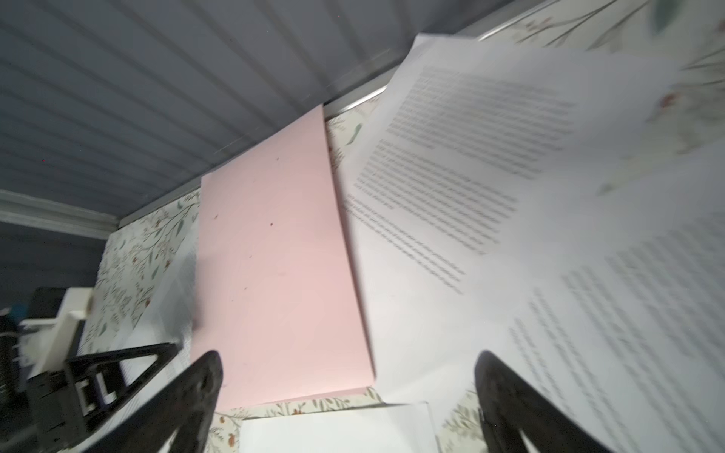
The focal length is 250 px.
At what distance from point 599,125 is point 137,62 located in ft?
1.466

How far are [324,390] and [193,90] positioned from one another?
0.367m

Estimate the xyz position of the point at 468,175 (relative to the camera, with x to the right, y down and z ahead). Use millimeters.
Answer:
(100, -36, 215)

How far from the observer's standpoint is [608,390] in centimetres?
14.3

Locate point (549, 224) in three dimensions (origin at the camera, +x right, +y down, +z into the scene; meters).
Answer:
(0.139, 0.002, 0.177)

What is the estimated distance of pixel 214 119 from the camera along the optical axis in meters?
0.378

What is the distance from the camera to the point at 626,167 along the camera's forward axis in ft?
0.536

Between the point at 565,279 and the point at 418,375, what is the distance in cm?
12.0

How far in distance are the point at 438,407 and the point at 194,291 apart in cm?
35.8

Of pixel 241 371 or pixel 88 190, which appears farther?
pixel 88 190

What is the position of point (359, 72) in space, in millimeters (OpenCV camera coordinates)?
(11, -175, 320)

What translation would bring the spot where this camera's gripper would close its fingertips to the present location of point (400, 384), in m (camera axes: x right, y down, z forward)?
(0.041, 0.071, 0.106)

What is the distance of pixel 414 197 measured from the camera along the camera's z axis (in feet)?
0.772

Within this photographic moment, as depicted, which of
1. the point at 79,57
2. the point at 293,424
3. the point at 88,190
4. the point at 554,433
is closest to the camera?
the point at 554,433

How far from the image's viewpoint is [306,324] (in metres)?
0.261

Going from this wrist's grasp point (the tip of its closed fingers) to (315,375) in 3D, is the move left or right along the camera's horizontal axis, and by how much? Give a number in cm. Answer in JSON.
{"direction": "left", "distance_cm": 3.2}

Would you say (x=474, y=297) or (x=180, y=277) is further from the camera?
(x=180, y=277)

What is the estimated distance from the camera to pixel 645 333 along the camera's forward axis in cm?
14.2

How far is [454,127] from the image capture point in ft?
0.762

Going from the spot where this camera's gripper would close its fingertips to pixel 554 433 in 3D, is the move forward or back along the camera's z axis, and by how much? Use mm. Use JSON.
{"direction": "back", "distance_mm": 33}

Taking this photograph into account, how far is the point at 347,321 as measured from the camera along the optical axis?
0.781 ft

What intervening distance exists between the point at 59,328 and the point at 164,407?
12.59 inches

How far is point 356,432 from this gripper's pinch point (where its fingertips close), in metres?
0.160

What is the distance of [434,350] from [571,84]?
215 mm

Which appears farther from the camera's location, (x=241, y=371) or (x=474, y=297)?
(x=241, y=371)

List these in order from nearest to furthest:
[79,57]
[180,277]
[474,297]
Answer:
[474,297] → [79,57] → [180,277]

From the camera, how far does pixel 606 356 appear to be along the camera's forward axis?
0.482 ft
